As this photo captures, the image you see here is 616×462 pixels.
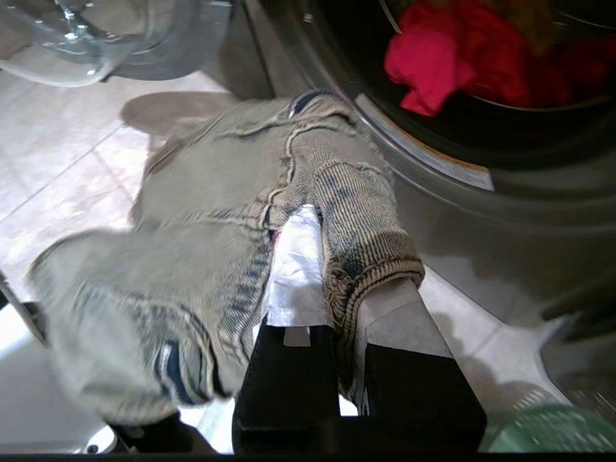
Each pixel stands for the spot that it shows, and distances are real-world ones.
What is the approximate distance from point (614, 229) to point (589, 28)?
48.3 cm

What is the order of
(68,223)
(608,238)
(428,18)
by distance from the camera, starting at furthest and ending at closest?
1. (68,223)
2. (428,18)
3. (608,238)

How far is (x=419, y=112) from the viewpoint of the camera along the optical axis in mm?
590

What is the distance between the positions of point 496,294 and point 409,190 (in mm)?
259

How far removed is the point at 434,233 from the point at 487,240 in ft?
0.40

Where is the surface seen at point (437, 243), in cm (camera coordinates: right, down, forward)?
(23.1, 2.2, 74.4)

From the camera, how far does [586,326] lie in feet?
2.08

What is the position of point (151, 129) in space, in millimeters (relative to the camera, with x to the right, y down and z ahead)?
(-433, -280, 1123)

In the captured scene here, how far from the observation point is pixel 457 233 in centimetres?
65.9

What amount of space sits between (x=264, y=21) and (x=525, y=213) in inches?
18.22

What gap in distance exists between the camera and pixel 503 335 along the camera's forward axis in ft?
2.70

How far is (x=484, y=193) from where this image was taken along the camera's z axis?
1.853 feet

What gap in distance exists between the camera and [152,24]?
0.59 meters

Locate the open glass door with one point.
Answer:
(78, 38)

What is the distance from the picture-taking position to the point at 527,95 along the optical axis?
22.26 inches

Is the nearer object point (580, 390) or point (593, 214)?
point (593, 214)

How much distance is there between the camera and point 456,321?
0.84m

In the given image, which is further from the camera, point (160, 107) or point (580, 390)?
point (160, 107)

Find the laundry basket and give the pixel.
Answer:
[553, 433]
